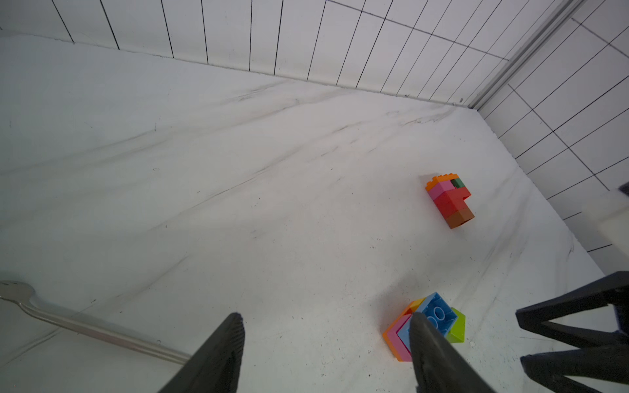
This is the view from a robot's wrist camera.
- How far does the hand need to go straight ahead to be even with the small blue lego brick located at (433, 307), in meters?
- 0.107 m.
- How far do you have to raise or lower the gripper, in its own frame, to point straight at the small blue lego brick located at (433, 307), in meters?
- Down: 0.127 m.
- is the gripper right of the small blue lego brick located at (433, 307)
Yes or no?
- No.
